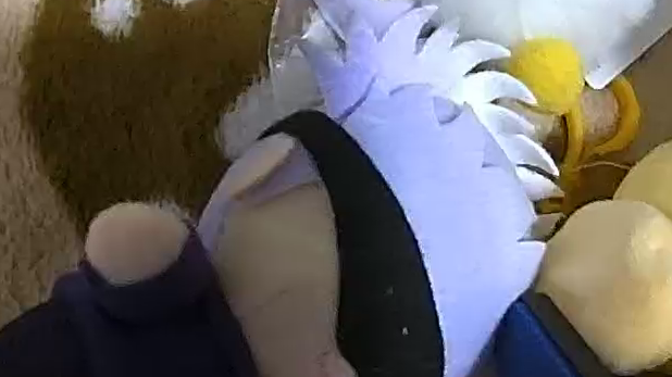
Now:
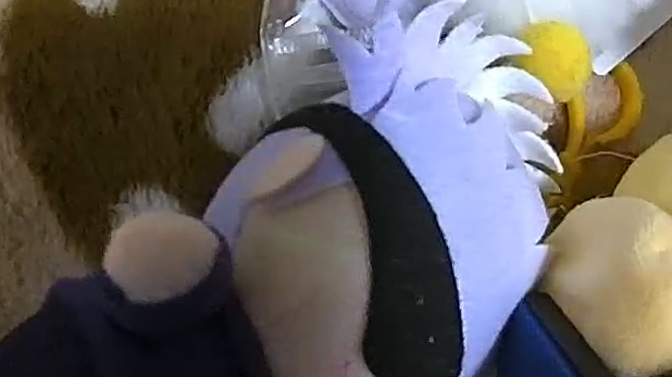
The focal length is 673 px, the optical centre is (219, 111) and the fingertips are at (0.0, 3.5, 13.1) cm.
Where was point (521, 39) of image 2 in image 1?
[506, 47]
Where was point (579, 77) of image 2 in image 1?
[571, 89]
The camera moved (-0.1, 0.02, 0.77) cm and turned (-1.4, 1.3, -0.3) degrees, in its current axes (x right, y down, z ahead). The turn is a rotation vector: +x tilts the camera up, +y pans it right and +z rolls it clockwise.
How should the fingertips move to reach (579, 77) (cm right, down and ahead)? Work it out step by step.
In image 1: (571, 89)
Lens distortion: noticeable, but triangulation still works here
With the camera's turn undone = (571, 89) rotated by (1.4, -1.3, 0.3) degrees = (552, 75)
Shift in x = 552 − 579 = -27 px
Pixels from centre = 552 − 219 = 333 px
Depth = (focal length × move right − pixels from centre × move ahead) / shift = (673 × (-0.1) − 333 × 0.77) / (-27) = (-67.3 − 256.41) / (-27) = -323.71 / (-27) = 12.0 cm
Right of the camera ≈ 7.2 cm
Down from the camera ≈ -0.7 cm
Offset = (right, down, depth) − fingertips = (7.2, -0.7, 12.0) − (0.0, 3.5, 13.1) = (7.2, -4.2, -1.1) cm
Between the fingers? no
